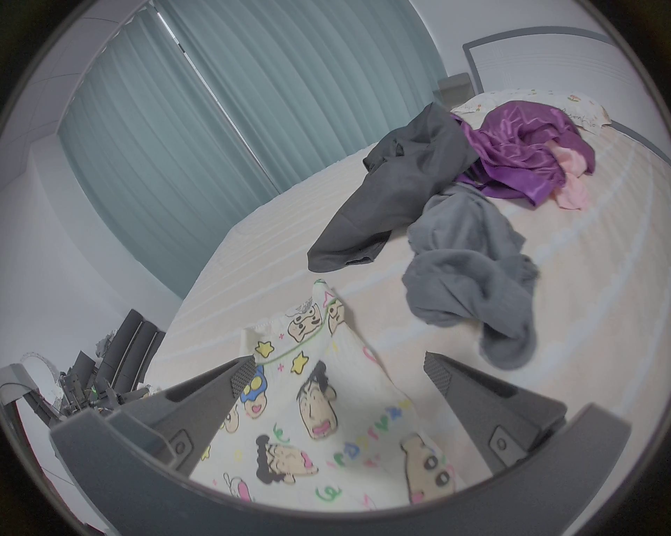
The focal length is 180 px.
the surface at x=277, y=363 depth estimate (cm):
16.9
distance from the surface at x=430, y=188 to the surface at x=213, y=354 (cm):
38.1
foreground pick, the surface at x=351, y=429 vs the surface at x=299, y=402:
surface at x=351, y=429
